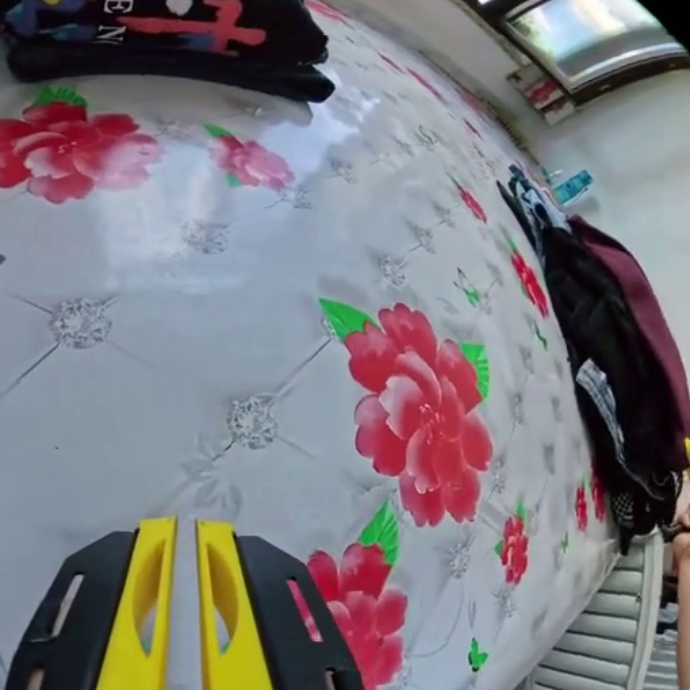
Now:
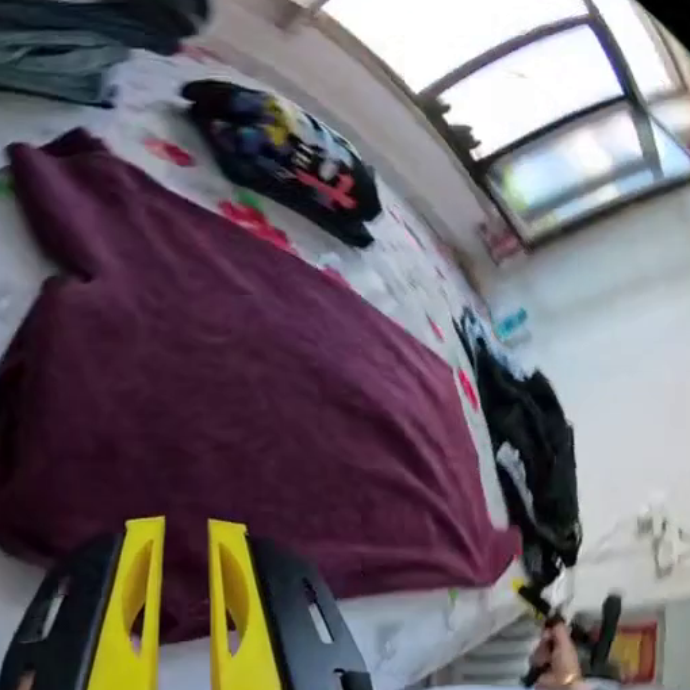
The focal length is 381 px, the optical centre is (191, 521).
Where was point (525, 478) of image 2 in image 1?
[614, 406]
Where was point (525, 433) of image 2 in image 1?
[612, 340]
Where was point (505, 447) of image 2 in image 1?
[586, 364]
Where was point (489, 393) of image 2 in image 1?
[560, 285]
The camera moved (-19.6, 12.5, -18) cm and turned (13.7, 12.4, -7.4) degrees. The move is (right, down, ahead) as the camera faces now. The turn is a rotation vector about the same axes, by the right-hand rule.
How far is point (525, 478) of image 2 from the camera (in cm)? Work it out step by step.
Same point in image 1: (614, 406)
Lens distortion: too large to triangulate
Depth by eye ≈ 77.6 cm
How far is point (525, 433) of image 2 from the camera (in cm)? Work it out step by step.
Same point in image 1: (612, 340)
Lens distortion: too large to triangulate
Depth by eye ≈ 76.9 cm
